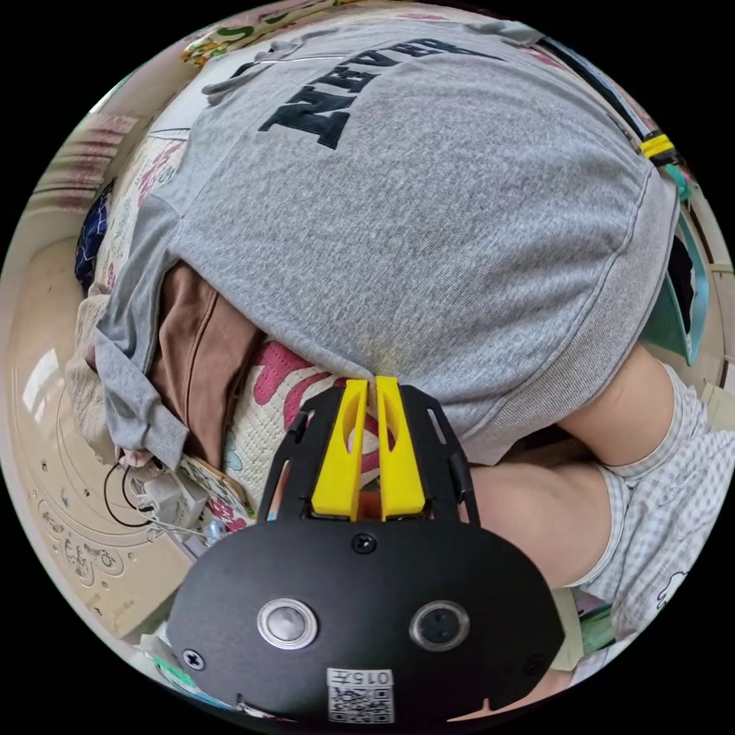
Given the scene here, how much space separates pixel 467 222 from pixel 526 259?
64 mm

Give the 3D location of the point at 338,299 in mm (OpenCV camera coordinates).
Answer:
(-29, -71, 198)

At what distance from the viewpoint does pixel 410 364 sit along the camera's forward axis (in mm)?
185

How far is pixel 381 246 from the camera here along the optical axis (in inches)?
7.16

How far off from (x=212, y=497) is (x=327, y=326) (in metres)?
0.481

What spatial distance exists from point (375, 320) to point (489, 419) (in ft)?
0.465

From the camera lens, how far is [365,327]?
0.638 ft

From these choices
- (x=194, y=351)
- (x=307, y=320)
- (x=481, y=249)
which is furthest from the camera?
(x=194, y=351)

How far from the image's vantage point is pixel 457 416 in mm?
184

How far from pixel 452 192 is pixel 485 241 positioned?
0.189 feet

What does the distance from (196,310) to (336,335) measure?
0.215 metres

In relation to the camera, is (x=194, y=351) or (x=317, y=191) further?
(x=194, y=351)

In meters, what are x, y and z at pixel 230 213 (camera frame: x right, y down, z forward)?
(-0.184, -0.213, 0.201)

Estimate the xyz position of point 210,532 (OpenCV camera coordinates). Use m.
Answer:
(-0.369, 0.369, 0.332)

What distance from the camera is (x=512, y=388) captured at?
0.170 metres

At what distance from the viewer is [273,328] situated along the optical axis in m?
0.203

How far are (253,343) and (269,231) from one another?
0.449ft

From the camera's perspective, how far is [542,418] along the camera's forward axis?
17.4 centimetres

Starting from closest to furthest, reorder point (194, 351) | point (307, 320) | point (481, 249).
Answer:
1. point (481, 249)
2. point (307, 320)
3. point (194, 351)

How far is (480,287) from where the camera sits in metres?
0.165

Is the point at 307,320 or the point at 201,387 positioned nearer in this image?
the point at 307,320

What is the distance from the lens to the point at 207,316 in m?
0.234
